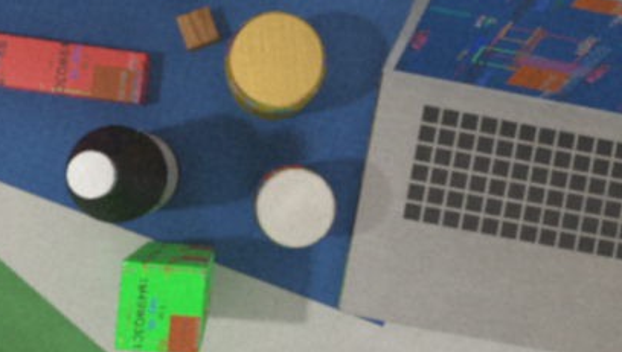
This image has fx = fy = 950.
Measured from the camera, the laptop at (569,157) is 36.6 inches away.
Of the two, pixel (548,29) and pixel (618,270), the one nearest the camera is pixel (548,29).
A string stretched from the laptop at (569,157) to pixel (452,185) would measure 4.6 inches.
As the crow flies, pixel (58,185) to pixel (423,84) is 14.3 inches.
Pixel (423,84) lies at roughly 36.2 inches from the camera.
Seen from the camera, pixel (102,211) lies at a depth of 27.7 inches.
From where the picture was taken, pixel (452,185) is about 36.2 inches away.
